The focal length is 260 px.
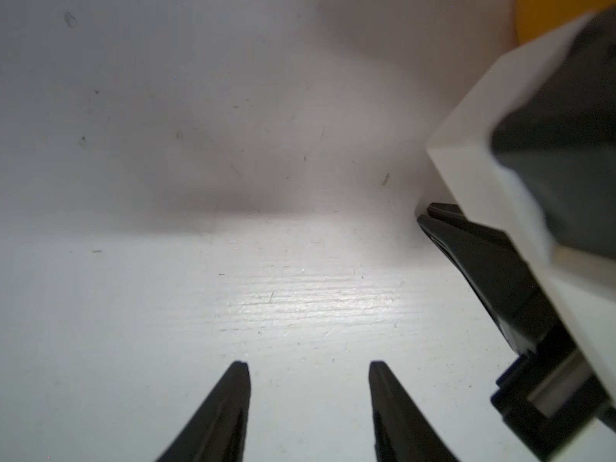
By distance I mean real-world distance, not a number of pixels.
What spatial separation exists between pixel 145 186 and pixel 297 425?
0.582 ft

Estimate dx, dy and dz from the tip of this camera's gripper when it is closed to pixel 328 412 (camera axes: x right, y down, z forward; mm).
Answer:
(13, 75, 94)

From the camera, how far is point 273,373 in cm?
17.4

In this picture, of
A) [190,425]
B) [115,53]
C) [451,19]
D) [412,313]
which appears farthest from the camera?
[412,313]

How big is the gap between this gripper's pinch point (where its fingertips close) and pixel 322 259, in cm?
7.2

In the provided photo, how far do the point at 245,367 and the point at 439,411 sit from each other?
19.6 centimetres

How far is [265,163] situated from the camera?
0.141 metres

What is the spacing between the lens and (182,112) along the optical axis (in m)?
0.129

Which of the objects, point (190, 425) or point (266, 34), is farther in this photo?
point (266, 34)

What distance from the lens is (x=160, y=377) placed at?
16.1cm

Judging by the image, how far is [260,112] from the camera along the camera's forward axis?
0.135 m

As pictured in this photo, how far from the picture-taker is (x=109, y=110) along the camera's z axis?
0.124 m

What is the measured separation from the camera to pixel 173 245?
144mm

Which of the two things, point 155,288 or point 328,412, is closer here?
point 155,288

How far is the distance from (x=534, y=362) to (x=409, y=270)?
0.091 meters

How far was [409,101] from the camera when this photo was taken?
14.6 centimetres

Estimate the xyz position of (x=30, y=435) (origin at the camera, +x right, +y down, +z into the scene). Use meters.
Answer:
(-0.162, 0.112, 0.156)

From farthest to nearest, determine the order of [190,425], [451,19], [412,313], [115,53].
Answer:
[412,313] > [451,19] > [115,53] > [190,425]

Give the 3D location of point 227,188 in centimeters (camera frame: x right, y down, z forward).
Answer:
(-4.4, -2.2, 14.1)

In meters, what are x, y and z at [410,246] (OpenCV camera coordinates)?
(0.068, 0.010, 0.170)

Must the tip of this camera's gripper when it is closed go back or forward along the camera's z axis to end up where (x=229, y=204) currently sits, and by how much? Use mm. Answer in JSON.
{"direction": "forward", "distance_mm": 47}

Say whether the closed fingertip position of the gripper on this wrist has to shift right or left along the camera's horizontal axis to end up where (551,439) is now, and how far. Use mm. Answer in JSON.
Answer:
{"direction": "right", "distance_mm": 71}

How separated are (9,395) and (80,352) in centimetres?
4.4

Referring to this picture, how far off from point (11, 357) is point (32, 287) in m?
0.041

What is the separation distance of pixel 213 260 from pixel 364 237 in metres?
0.091

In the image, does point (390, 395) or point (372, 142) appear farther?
point (372, 142)

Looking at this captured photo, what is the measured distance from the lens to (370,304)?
17.5cm
